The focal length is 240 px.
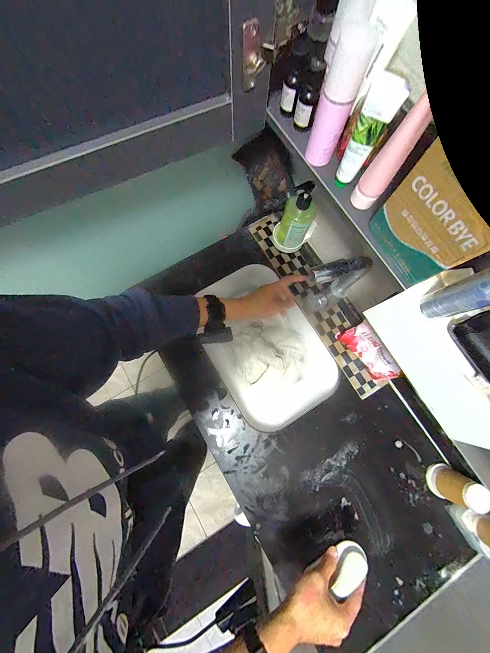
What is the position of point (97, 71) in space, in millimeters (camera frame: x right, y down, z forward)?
(-143, -248, 229)

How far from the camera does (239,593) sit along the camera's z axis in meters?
0.385

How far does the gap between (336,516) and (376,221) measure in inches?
25.41

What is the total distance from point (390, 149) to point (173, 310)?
0.370 meters

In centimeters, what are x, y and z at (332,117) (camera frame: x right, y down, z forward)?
(10.6, -25.4, 28.5)

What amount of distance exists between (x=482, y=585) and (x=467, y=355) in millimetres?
644

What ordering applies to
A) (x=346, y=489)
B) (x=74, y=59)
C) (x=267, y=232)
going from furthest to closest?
(x=267, y=232), (x=346, y=489), (x=74, y=59)

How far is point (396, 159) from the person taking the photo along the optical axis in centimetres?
25.8

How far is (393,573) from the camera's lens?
0.551 metres

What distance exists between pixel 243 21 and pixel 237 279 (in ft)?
1.612

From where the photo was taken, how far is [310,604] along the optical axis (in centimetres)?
37.5

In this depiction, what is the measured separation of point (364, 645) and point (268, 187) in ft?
3.541

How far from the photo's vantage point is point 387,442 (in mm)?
612

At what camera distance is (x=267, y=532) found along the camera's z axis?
0.560 metres

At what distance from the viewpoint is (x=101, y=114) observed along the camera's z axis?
27.8cm

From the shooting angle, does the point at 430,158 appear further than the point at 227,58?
No

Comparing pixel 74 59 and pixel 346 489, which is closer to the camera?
pixel 74 59

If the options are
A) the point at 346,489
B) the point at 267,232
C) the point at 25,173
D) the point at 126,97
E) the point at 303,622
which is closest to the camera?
the point at 126,97

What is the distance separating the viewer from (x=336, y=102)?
0.885 feet

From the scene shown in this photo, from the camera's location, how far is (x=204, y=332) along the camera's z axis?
484 mm

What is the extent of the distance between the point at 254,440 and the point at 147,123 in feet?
2.102

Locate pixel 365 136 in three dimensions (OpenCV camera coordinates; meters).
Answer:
(0.137, -0.216, 0.268)

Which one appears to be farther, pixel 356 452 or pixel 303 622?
pixel 356 452
